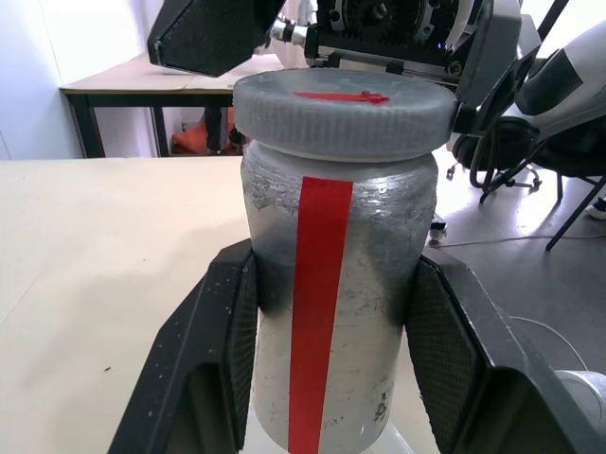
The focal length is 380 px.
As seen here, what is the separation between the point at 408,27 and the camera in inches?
5.13

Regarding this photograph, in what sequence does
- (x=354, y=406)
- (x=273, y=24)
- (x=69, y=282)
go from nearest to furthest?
1. (x=354, y=406)
2. (x=273, y=24)
3. (x=69, y=282)

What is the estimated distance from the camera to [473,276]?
0.08 m

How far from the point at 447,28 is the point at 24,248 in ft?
1.49

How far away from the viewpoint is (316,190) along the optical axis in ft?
0.23

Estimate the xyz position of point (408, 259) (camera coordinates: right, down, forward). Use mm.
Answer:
(22, 7, 79)

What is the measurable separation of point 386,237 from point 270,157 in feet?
0.09

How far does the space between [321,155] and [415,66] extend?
0.09 m

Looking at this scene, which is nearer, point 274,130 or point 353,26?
point 274,130

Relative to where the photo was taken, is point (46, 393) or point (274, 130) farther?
point (46, 393)

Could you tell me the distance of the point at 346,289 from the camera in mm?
77

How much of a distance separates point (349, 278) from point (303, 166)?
0.02 meters

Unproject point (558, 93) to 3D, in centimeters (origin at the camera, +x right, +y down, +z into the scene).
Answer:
(21.2, -11.3, 30.6)

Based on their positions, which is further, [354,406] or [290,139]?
[354,406]

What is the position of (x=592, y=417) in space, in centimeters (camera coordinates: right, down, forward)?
(23.1, 15.2, 29.5)

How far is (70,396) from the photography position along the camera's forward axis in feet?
0.80

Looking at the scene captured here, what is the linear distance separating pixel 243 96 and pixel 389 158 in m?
0.03

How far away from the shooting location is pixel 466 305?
6.7 cm

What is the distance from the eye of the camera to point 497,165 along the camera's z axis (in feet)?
1.08

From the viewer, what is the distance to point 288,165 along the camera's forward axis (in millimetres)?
70

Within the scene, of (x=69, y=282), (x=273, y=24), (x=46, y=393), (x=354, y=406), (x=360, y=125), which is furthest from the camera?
(x=69, y=282)

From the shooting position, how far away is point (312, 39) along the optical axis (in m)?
0.14
